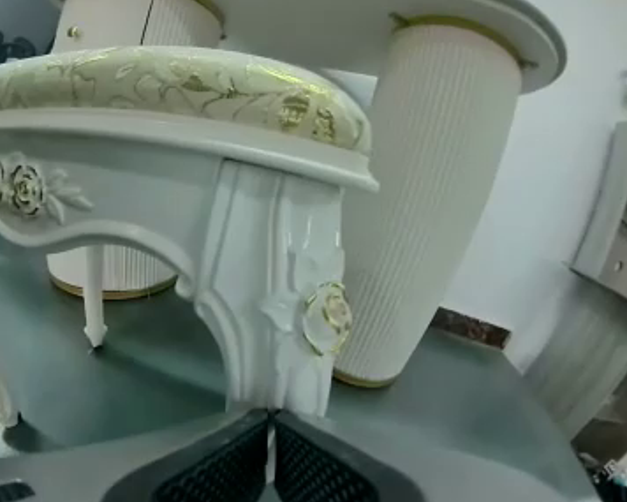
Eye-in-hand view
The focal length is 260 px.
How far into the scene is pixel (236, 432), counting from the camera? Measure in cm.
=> 8.0
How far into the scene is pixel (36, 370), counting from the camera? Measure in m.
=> 0.278
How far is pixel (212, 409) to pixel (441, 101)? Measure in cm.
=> 62.1
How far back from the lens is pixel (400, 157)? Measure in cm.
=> 44.1
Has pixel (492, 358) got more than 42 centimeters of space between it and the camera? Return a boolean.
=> true
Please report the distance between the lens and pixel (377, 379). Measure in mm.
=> 534
